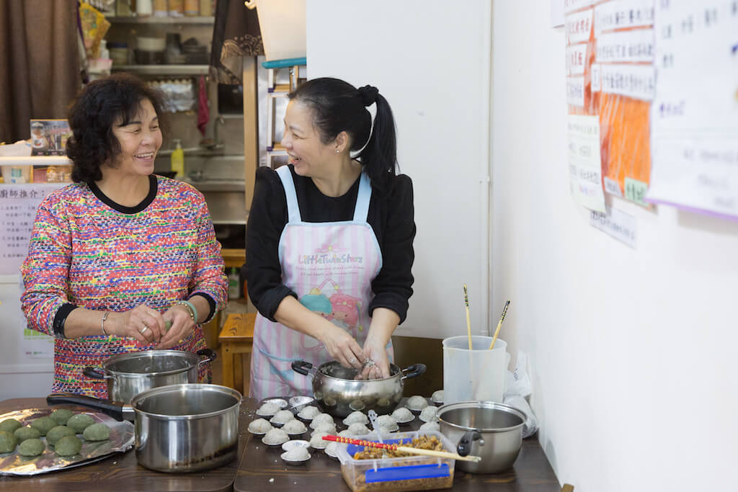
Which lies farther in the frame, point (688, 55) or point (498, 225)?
point (498, 225)

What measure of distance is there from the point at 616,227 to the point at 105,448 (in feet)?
3.69

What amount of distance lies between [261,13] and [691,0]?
2792 millimetres

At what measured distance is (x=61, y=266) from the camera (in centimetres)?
213

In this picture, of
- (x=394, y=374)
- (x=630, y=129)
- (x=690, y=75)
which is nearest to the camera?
(x=690, y=75)

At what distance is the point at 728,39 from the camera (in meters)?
0.68

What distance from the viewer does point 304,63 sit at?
3465 millimetres

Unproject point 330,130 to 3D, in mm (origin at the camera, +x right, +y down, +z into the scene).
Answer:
(-106, -319, 2014)

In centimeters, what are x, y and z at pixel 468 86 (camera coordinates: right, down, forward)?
(35, -57, 261)

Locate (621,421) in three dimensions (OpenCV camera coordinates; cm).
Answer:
(38, 26, 110)

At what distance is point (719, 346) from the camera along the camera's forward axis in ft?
2.49

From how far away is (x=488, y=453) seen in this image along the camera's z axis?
4.67ft

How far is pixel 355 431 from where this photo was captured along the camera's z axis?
156 cm

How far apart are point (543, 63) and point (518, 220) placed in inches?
20.3

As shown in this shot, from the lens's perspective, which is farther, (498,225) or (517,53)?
(498,225)

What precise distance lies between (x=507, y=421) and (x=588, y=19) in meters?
0.82

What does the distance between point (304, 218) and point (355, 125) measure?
0.30 m

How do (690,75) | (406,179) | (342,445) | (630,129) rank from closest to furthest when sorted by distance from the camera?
(690,75) < (630,129) < (342,445) < (406,179)

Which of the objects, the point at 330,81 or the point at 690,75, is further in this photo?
the point at 330,81

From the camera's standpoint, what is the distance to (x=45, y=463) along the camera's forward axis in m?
1.47

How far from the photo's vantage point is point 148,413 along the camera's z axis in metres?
1.42

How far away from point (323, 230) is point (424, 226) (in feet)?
2.27

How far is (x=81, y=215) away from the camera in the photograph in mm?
2189
